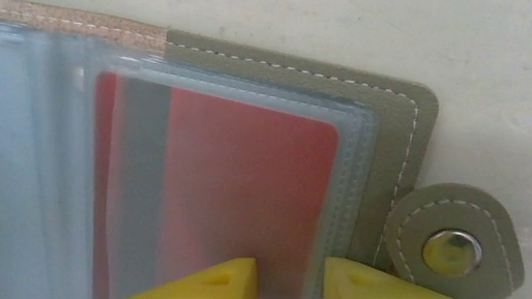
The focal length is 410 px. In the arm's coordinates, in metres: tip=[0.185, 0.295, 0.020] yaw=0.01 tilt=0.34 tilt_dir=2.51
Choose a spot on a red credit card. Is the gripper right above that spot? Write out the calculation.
Red credit card: pixel (257, 185)
Going straight down, the gripper lands at: (292, 277)
Offset right in the picture ≈ -0.008 m
Offset up in the picture ≈ 0.023 m
Picture right, in the arm's axes = (cos(yaw), sin(yaw)) = (cos(0.01), sin(0.01)) = (1.000, 0.010)
Picture up, in the arm's axes = (-sin(yaw), cos(yaw)) = (-0.010, 1.000)
Move = offset right × picture right + offset up × picture up = -0.008 × (1.000, 0.010) + 0.023 × (-0.010, 1.000) = (-0.008, 0.023) m
Goal = tip + move = (0.185, 0.295) + (-0.008, 0.023) = (0.177, 0.318) m
Length of the move = √((-0.008)² + 0.023²) = 0.024 m
Lined up (within 0.02 m)? 0.024 ≥ 0.02, so no
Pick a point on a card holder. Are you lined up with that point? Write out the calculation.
Card holder: pixel (396, 118)
Going straight down, the gripper lands at: (292, 277)
Offset right in the picture ≈ 0.021 m
Offset up in the picture ≈ 0.039 m
Picture right, in the arm's axes = (cos(yaw), sin(yaw)) = (cos(0.01), sin(0.01)) = (1.000, 0.010)
Picture up, in the arm's axes = (-sin(yaw), cos(yaw)) = (-0.010, 1.000)
Move = offset right × picture right + offset up × picture up = 0.021 × (1.000, 0.010) + 0.039 × (-0.010, 1.000) = (0.021, 0.039) m
Goal = tip + move = (0.185, 0.295) + (0.021, 0.039) = (0.206, 0.334) m
Length of the move = √(0.021² + 0.039²) = 0.044 m
Lined up (within 0.02 m)? 0.044 ≥ 0.02, so no
